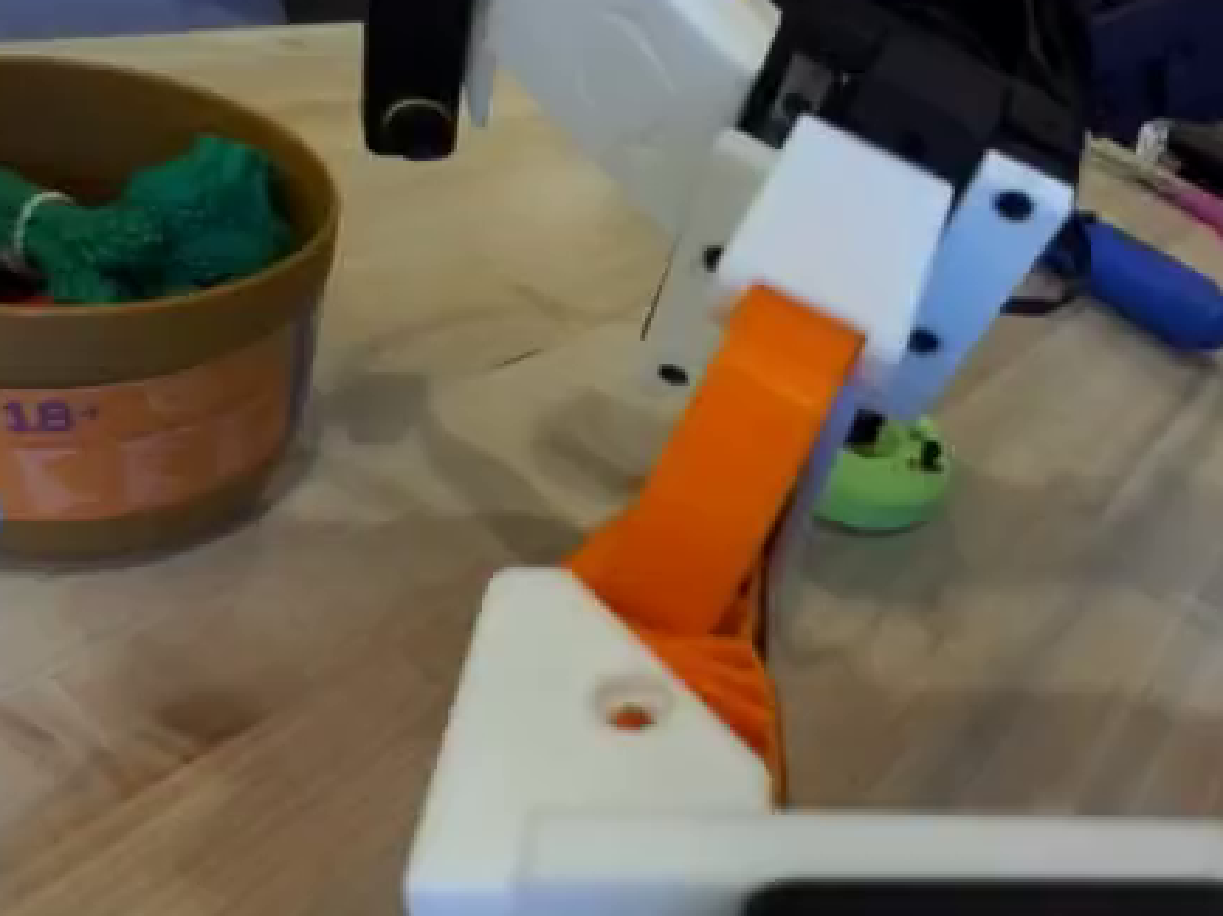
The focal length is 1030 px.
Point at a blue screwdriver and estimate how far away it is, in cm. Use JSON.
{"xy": [1156, 286], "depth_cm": 63.9}
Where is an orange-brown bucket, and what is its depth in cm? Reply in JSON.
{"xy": [102, 359], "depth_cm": 24.9}
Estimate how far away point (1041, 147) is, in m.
0.195
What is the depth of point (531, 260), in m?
0.499
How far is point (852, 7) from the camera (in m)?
0.199
